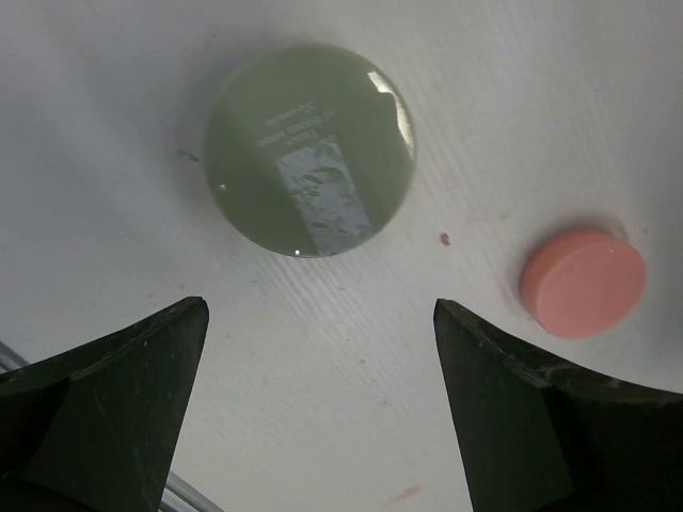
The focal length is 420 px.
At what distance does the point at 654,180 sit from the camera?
193 mm

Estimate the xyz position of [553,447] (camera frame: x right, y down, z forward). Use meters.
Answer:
(0.036, 0.030, 0.067)

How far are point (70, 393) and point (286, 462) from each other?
0.686 feet

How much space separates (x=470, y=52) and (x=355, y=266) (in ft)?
0.333

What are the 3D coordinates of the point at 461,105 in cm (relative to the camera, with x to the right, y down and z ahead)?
(5.2, -6.3, 17.1)

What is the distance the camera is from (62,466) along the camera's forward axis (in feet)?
0.243

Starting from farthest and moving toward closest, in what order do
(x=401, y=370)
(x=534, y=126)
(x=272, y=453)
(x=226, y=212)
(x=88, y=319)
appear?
(x=272, y=453), (x=401, y=370), (x=88, y=319), (x=534, y=126), (x=226, y=212)

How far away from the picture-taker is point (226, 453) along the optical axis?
0.821ft

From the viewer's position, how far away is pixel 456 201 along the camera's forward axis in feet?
0.622

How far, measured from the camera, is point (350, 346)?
0.222 m

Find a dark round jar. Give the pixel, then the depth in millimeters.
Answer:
(310, 149), 144 millimeters

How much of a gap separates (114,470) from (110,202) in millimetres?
121

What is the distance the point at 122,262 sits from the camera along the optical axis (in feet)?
0.622

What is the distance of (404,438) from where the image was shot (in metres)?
0.257

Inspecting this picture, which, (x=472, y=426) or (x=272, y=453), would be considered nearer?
(x=472, y=426)

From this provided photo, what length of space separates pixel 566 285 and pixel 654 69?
0.316 ft

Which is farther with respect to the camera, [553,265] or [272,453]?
[272,453]

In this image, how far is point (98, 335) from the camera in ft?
0.676
